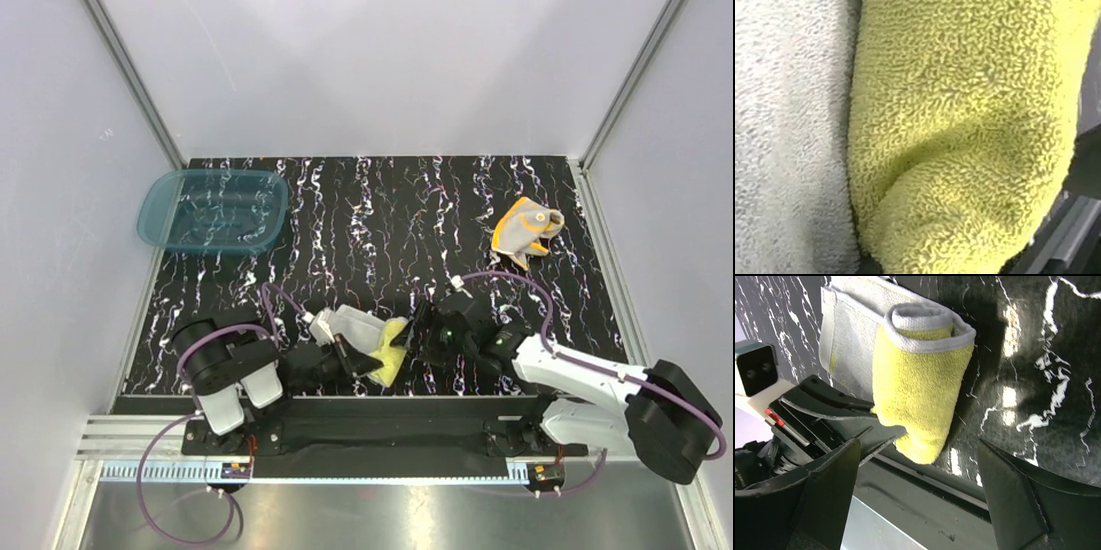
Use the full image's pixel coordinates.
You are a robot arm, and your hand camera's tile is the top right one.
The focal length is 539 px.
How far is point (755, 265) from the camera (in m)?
0.122
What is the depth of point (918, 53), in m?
0.129
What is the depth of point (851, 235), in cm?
14.7
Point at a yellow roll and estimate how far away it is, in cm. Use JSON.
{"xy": [973, 109], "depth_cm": 12.8}
